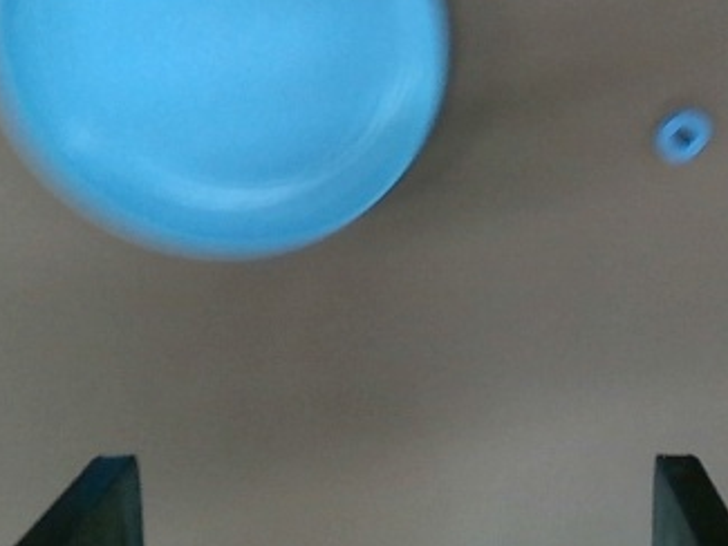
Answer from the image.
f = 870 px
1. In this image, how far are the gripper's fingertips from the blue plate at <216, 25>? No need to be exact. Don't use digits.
eleven inches
